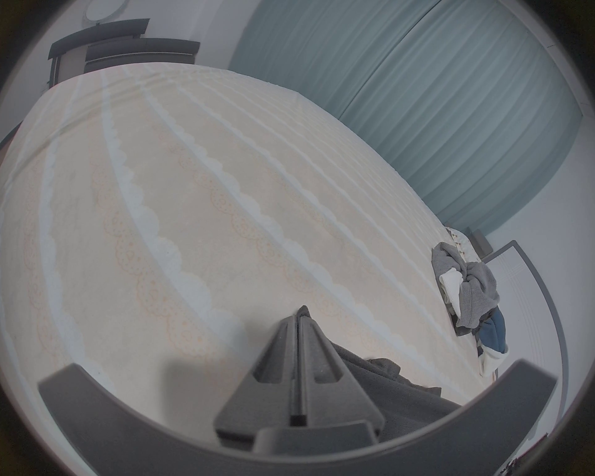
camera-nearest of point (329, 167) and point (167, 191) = point (167, 191)
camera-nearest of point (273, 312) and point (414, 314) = point (273, 312)
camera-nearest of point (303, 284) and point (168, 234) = point (168, 234)
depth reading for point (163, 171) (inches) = 4.2
